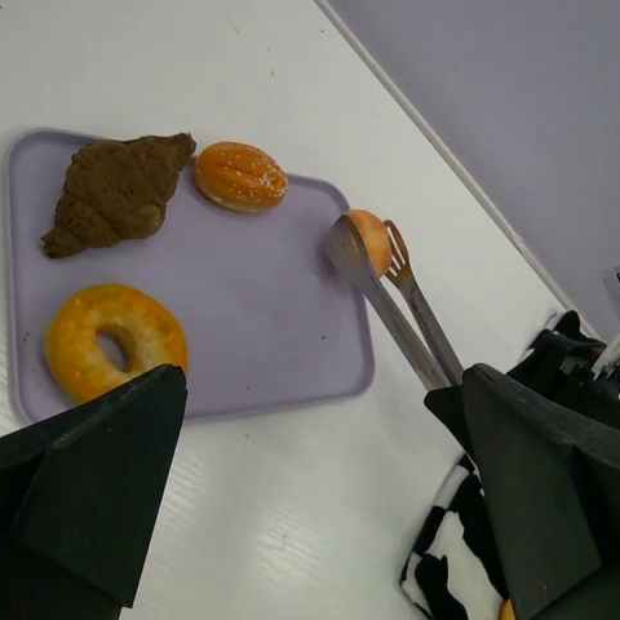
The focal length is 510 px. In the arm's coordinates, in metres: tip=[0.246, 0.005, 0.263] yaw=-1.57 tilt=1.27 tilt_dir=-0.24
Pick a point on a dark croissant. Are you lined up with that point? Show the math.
Dark croissant: pixel (120, 184)
Going straight down, the gripper lands at: (103, 430)
Offset right in the picture ≈ -0.021 m (measured parallel to the ground, though from here the point appears right of the landing spot)
Offset up in the picture ≈ 0.158 m
Picture right, in the arm's axes = (cos(yaw), sin(yaw)) = (cos(-1.57), sin(-1.57)) = (0.001, -1.000)
Picture up, in the arm's axes = (-sin(yaw), cos(yaw)) = (1.000, 0.001)
Move = offset right × picture right + offset up × picture up = -0.021 × (0.001, -1.000) + 0.158 × (1.000, 0.001) = (0.158, 0.021) m
Target = tip + move = (0.246, 0.005) + (0.158, 0.021) = (0.404, 0.026) m
Length of the move = √(0.158² + 0.021²) = 0.159 m
Lined up (within 0.02 m)? 0.159 ≥ 0.02, so no
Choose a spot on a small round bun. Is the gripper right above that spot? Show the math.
Small round bun: pixel (238, 177)
Going straight down, the gripper lands at: (103, 430)
Offset right in the picture ≈ 0.066 m
Offset up in the picture ≈ 0.199 m
Picture right, in the arm's axes = (cos(yaw), sin(yaw)) = (cos(-1.57), sin(-1.57)) = (0.001, -1.000)
Picture up, in the arm's axes = (-sin(yaw), cos(yaw)) = (1.000, 0.001)
Move = offset right × picture right + offset up × picture up = 0.066 × (0.001, -1.000) + 0.199 × (1.000, 0.001) = (0.199, -0.066) m
Target = tip + move = (0.246, 0.005) + (0.199, -0.066) = (0.445, -0.061) m
Length of the move = √(0.199² + (-0.066)²) = 0.210 m
Lined up (within 0.02 m)? 0.210 ≥ 0.02, so no
